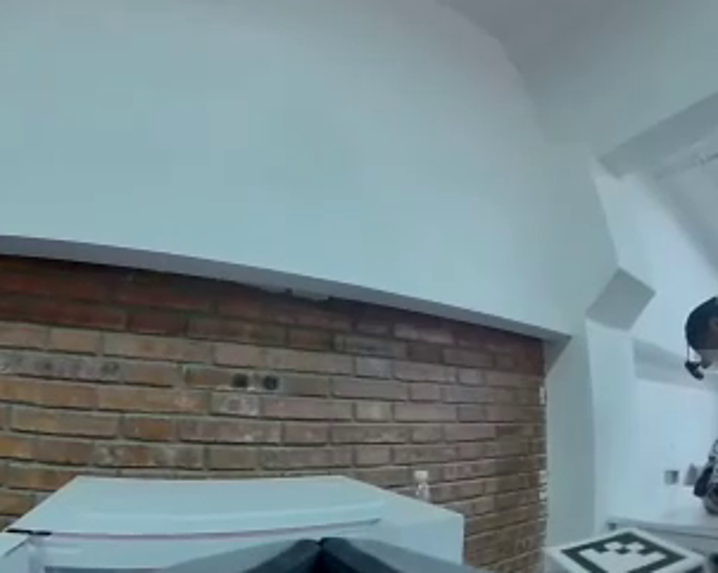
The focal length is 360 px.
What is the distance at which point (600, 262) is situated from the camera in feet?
3.94

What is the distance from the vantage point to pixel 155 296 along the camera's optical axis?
29.17 inches

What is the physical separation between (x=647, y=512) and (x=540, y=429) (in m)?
0.65

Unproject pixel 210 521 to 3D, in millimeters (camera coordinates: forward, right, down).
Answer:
(263, -136, 211)

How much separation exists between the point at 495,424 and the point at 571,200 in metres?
0.92

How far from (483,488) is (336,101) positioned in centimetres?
124.8

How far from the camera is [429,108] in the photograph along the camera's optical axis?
1237 millimetres

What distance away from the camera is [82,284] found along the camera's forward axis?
2.201ft

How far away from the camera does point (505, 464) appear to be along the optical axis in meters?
1.06

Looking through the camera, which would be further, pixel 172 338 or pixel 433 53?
pixel 433 53

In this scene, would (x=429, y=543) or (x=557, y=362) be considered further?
(x=557, y=362)

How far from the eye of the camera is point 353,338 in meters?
0.94

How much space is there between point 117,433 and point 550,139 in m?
1.96

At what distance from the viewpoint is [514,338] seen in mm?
1261

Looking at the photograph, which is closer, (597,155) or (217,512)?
(217,512)

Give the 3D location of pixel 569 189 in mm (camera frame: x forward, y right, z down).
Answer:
(1369, 831, -413)

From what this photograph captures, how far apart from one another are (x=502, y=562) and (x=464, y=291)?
90.6 cm

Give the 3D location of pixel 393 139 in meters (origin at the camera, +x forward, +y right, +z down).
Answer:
(1.083, 0.105, -0.443)

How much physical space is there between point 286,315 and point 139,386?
0.38 m

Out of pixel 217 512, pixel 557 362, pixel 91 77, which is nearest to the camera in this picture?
pixel 217 512

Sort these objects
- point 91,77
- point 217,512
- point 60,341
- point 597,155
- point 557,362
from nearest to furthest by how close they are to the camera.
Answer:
point 217,512 → point 60,341 → point 91,77 → point 557,362 → point 597,155

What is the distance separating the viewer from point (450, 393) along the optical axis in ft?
3.40

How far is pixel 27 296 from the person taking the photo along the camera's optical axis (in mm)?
604
